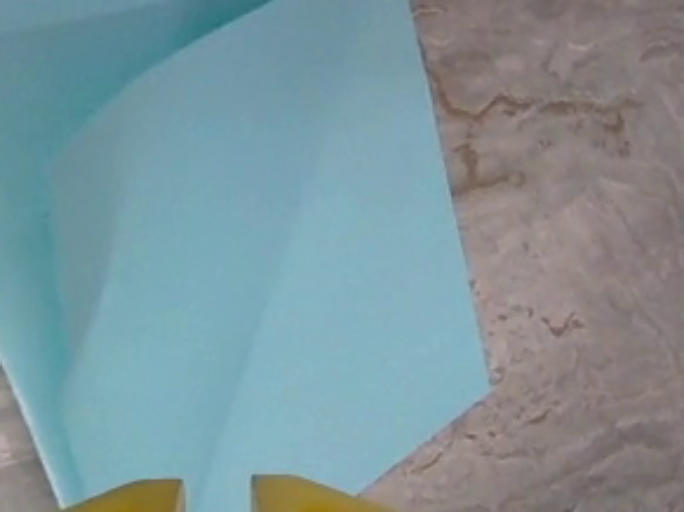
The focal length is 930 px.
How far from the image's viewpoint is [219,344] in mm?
161

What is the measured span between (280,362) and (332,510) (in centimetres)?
8.7

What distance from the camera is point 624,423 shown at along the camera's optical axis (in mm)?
250

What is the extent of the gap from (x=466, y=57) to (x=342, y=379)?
0.069 meters

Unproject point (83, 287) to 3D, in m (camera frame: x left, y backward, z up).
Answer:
(0.040, -0.141, -0.005)

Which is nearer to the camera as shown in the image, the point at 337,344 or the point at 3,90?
the point at 3,90

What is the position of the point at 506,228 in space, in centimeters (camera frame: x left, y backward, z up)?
(-3.5, -20.7, 0.6)

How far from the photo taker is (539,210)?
0.213 metres

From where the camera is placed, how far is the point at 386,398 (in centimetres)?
19.0

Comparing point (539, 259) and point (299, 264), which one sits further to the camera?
point (539, 259)

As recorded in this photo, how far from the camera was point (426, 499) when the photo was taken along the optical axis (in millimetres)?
204

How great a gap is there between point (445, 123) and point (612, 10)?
60 mm

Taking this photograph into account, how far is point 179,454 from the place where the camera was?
0.159 meters

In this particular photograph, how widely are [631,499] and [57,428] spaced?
169 mm

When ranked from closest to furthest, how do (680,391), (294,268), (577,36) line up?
(294,268), (577,36), (680,391)

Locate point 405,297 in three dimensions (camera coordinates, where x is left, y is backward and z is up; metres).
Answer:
(-0.012, -0.189, -0.008)

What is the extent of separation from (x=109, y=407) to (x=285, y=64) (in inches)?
2.58

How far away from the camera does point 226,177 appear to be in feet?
0.510

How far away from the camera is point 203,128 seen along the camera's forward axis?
0.495ft

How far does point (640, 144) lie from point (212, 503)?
138 mm

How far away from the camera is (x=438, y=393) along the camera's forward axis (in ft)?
0.658

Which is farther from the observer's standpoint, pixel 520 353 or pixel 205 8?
pixel 520 353

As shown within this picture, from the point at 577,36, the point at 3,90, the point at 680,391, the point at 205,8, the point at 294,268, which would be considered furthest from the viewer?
the point at 680,391
